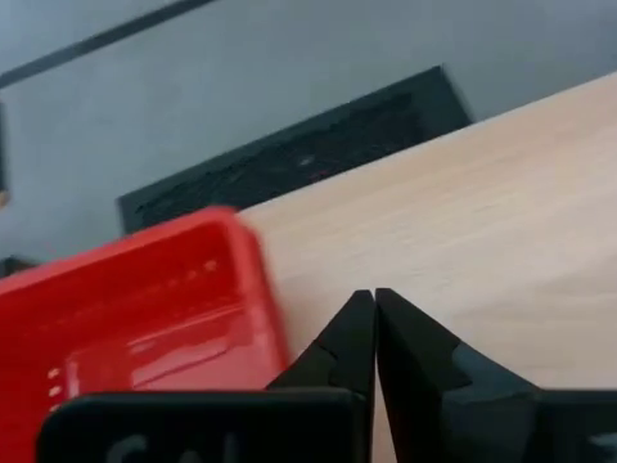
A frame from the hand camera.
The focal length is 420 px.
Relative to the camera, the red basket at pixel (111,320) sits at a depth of 7.2 inches.
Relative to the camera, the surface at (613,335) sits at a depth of 5.8 inches.
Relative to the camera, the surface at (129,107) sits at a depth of 60.1 inches.
